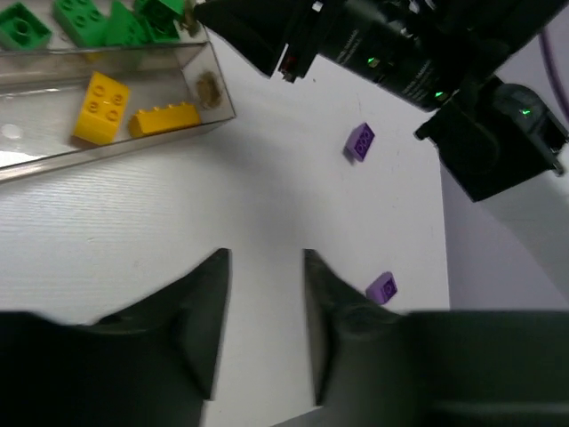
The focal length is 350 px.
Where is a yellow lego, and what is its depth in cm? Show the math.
Location: (105, 101)
Opposite edges: (92, 141), (112, 80)
Size in pixels = √((112 − 92)² + (141 − 80)²) = 64 px
Real size ≈ 5.9 cm
Distance = focal length × real size ÷ size in pixels = 350 × 5.9 ÷ 64 = 32.3 cm
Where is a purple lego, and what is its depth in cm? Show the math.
Location: (382, 289)
Opposite edges: (375, 280), (391, 297)
Size in pixels = √((391 − 375)² + (297 − 280)²) = 23 px
Real size ≈ 3.9 cm
Distance = focal length × real size ÷ size in pixels = 350 × 3.9 ÷ 23 = 59.3 cm
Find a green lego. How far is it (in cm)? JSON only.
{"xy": [80, 18], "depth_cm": 31.6}
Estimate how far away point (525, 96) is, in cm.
24.7
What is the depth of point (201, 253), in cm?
39.5
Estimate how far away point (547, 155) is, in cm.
22.7
